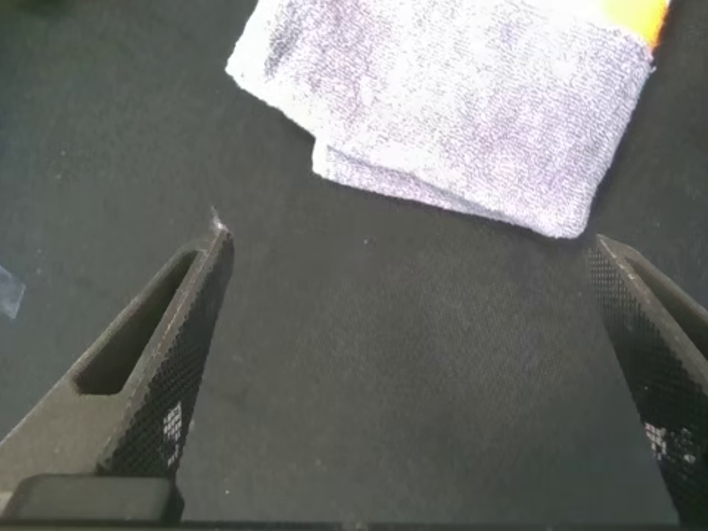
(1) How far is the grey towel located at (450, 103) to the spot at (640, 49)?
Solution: Approximately 81 mm
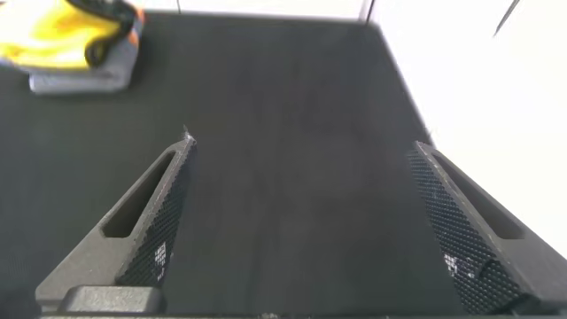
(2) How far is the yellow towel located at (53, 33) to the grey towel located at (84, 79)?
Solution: Approximately 67 mm
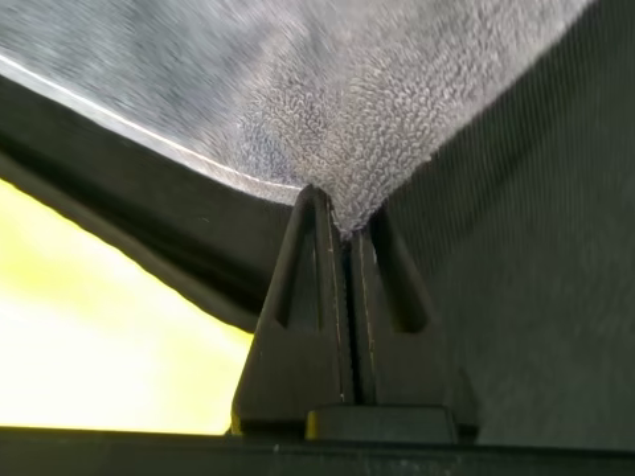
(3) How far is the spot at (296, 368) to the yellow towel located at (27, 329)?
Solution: Approximately 118 mm
